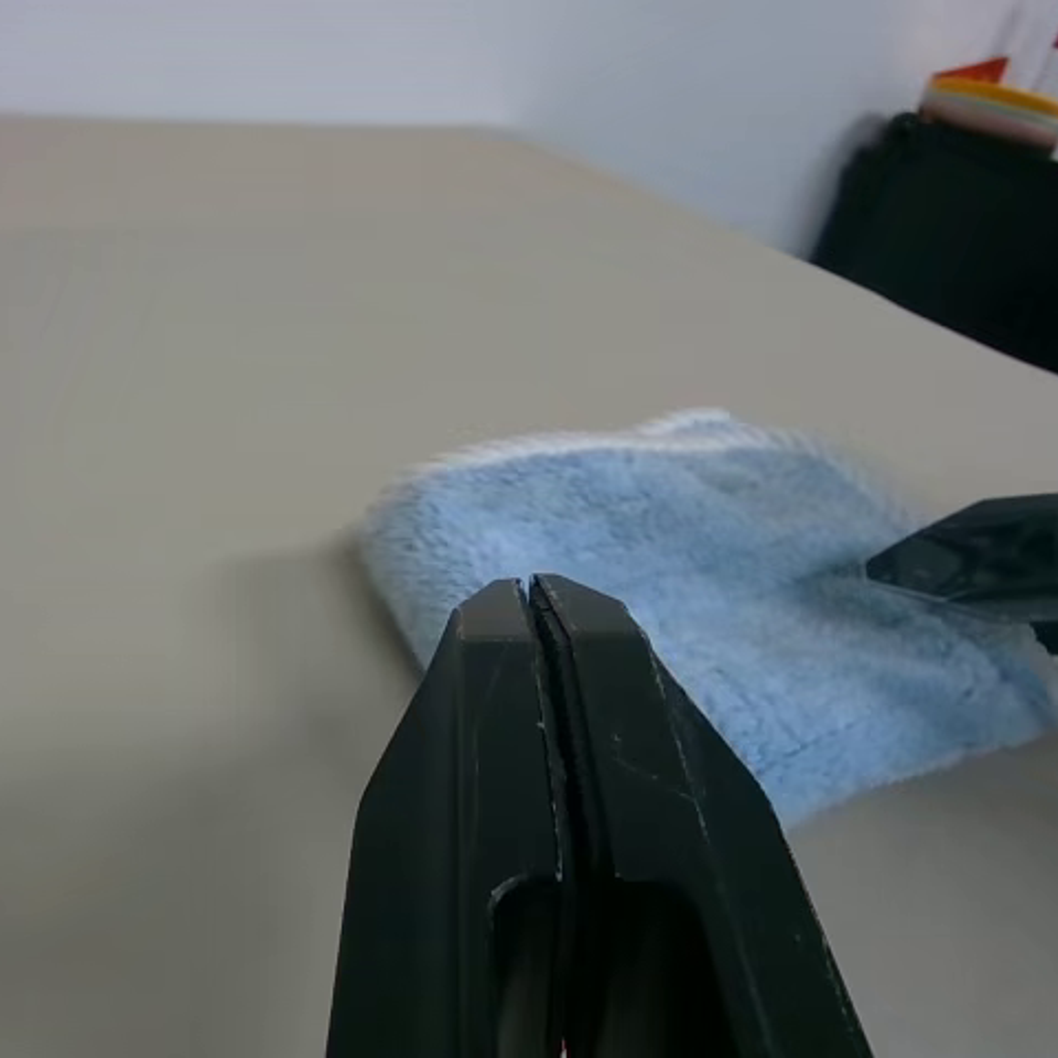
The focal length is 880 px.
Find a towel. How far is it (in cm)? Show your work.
Position in the image: (724, 527)
Opposite edges: (427, 467), (1036, 735)
Size in pixels = √((1036 − 427)² + (735 − 467)²) = 665 px
Actual size ≈ 16.7 cm
Depth = focal length × actual size / size in pixels = 880 × 16.7 / 665 = 22.1 cm
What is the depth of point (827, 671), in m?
0.199
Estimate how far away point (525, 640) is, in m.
0.079
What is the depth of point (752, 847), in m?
0.061
